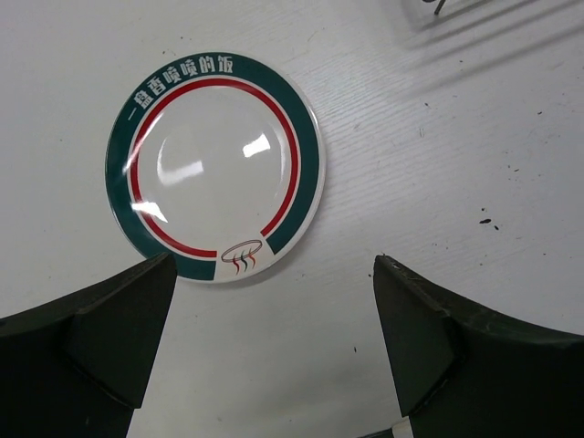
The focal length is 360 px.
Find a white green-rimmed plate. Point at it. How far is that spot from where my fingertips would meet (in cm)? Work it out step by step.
Where the fingertips would meet: pixel (272, 262), depth ≈ 14.9 cm
White green-rimmed plate: pixel (215, 164), depth ≈ 29.1 cm
Forward = object depth - fingertip depth = 29.1 - 14.9 = 14.2 cm
Right of the fingertips ≈ -5.1 cm
Down from the fingertips ≈ -6.4 cm
Straight-line distance = sqrt(forward^2 + right^2 + down^2) = sqrt(14.2^2 + (-5.1)^2 + (-6.4)^2) = 16.4 cm
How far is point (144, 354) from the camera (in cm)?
11.9
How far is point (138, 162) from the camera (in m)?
0.30
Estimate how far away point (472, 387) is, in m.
0.07
